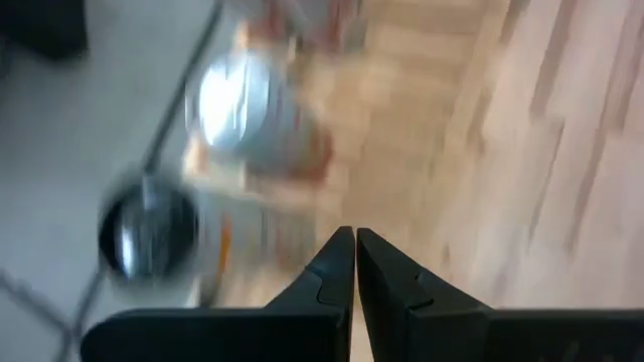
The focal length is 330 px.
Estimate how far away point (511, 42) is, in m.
0.428
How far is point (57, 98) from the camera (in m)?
1.915
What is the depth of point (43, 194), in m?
1.800
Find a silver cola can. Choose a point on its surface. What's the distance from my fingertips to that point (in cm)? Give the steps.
Where the fingertips would meet: pixel (355, 241), depth ≈ 11.0 cm
Silver cola can: pixel (252, 122), depth ≈ 17.6 cm
Forward = object depth - fingertip depth = 17.6 - 11.0 = 6.6 cm
Right of the fingertips ≈ -4.9 cm
Down from the fingertips ≈ -5.2 cm
Distance = sqrt(forward^2 + right^2 + down^2) = sqrt(6.6^2 + (-4.9)^2 + (-5.2)^2) = 9.7 cm
